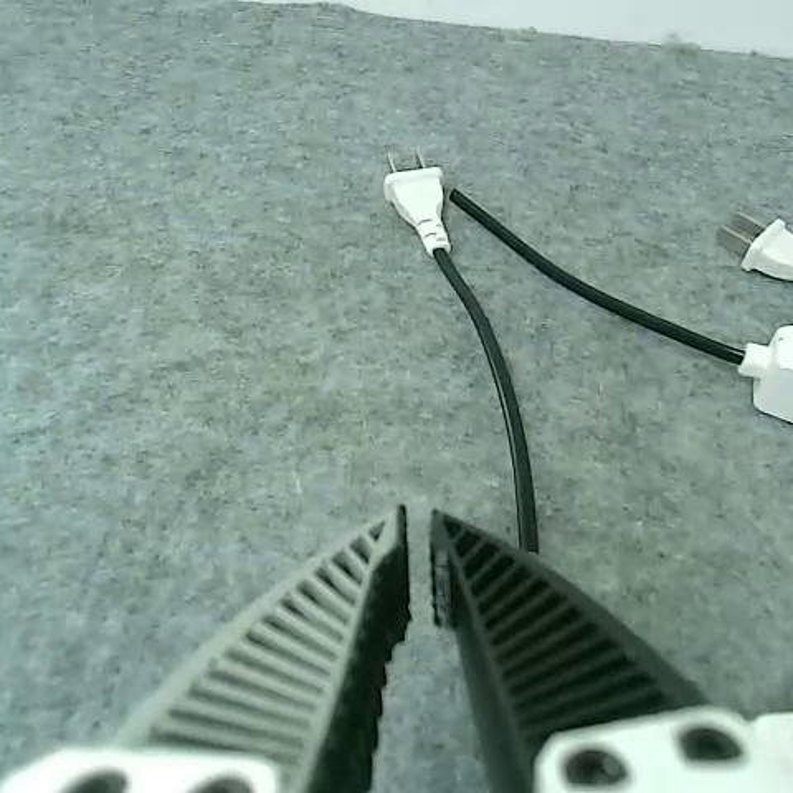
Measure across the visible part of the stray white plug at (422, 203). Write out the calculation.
Actual span: about 1.9 cm
Edge pixels: (395, 207), (443, 201)
Apparent span = sqrt((443 - 395)^2 + (207 - 201)^2) = 48 px
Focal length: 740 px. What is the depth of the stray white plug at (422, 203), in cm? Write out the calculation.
Distance = focal length * actual span / apparent span = 740 * 1.9 / 48 = 29.3 cm
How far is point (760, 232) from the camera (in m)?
0.307
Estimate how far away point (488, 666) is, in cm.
9.3
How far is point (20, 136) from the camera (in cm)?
31.9
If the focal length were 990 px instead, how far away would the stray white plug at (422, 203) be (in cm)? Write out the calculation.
Distance = focal length * actual span / apparent span = 990 * 1.9 / 48 = 39.2 cm
